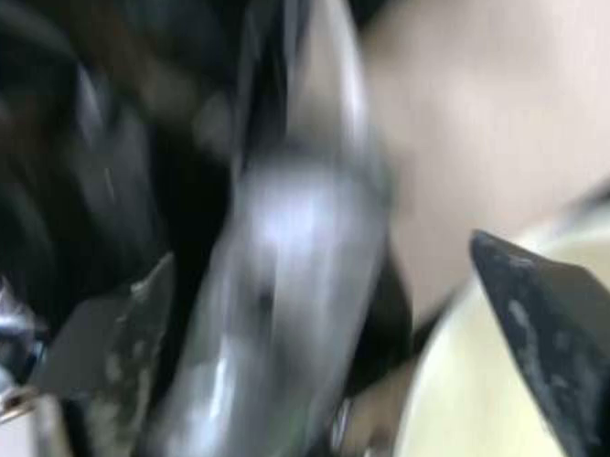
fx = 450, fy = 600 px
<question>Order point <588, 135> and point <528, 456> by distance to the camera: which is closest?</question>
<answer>point <528, 456></answer>
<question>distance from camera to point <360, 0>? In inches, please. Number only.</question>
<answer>17.0</answer>
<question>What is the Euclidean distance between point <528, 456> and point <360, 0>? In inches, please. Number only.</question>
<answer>13.8</answer>
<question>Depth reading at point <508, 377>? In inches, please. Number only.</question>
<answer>15.6</answer>
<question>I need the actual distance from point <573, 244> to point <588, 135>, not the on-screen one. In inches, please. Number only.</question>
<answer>11.6</answer>
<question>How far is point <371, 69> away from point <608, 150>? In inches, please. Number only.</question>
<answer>12.4</answer>
